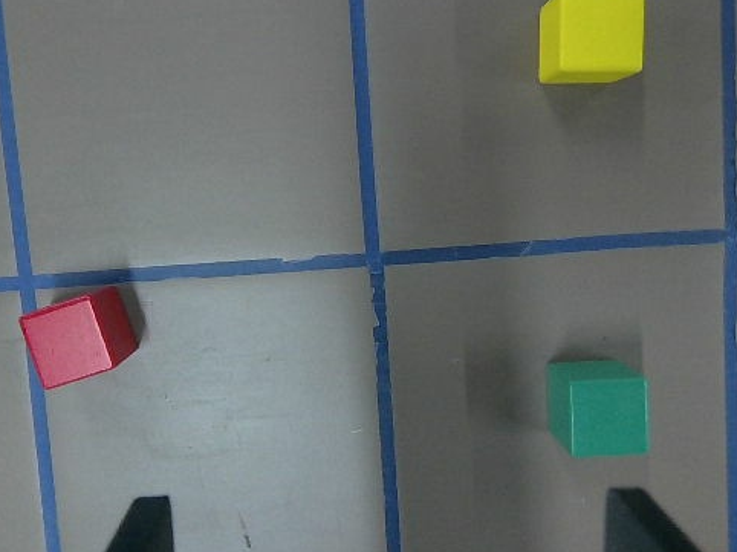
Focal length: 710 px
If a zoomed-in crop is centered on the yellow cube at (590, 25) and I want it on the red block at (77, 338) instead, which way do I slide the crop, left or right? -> Left.
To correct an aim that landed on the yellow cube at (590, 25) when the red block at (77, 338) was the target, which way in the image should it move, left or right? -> Left.
